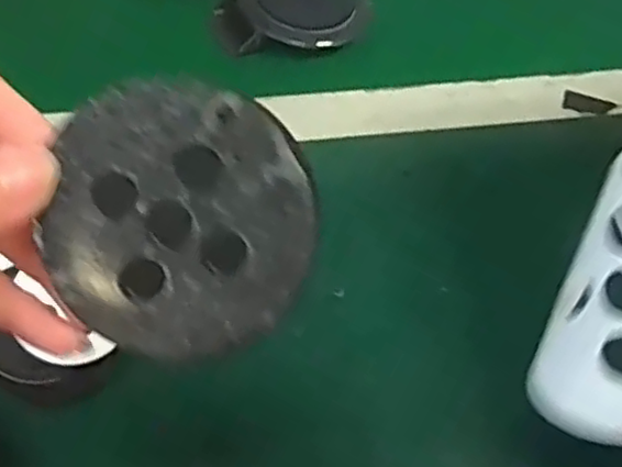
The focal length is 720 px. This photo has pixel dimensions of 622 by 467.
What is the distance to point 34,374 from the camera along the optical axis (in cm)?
32.2

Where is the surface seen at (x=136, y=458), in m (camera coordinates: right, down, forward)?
(-0.083, 0.107, 0.327)

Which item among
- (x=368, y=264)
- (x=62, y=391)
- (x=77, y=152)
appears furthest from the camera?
(x=368, y=264)

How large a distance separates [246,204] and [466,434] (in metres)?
0.210

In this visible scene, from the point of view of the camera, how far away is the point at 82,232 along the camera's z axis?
157mm

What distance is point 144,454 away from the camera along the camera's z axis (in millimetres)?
329

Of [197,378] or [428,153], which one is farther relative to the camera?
[428,153]

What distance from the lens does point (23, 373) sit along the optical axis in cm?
32.1

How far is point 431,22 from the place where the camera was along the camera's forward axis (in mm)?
897

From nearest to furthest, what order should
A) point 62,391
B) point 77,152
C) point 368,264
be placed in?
point 77,152
point 62,391
point 368,264

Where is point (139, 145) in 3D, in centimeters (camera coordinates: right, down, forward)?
(-3.7, -1.9, 15.3)

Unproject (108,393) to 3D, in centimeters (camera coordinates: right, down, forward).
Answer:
(-9.7, 7.7, 32.9)

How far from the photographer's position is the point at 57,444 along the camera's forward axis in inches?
12.41

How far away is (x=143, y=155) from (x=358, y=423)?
0.725 ft

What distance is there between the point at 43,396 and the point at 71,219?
19.6cm

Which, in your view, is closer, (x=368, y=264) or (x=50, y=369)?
(x=50, y=369)

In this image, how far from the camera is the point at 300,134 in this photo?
0.432 meters

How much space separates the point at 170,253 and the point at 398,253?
0.256 m

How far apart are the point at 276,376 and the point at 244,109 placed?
215 mm

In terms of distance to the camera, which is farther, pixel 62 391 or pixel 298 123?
pixel 298 123

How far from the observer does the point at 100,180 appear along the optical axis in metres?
0.155

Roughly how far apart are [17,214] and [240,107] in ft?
0.173

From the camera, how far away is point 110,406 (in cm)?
32.8
